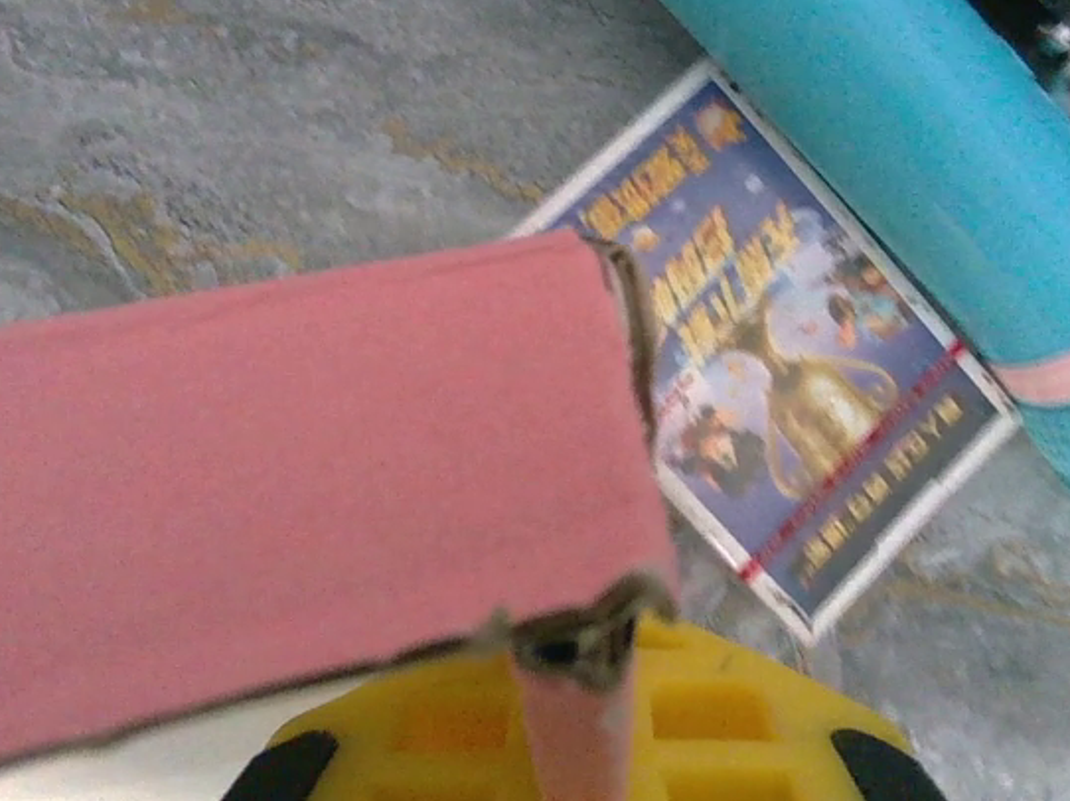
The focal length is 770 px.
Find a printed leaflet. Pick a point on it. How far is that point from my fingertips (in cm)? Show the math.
Where the fingertips would meet: pixel (581, 647), depth: about 9.3 cm
Printed leaflet: pixel (808, 377), depth: about 13.6 cm
Ahead = object depth - fingertip depth = 13.6 - 9.3 = 4.3 cm
Right of the fingertips: about 4.0 cm
Down from the fingertips: about -3.2 cm
Straight-line distance = sqrt(ahead^2 + right^2 + down^2) = sqrt(4.3^2 + 4.0^2 + (-3.2)^2) = 6.7 cm
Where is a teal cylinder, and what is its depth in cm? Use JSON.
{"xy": [869, 81], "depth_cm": 11.7}
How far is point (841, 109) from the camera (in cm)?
12.0
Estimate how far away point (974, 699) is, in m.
0.161
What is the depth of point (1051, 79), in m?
0.138
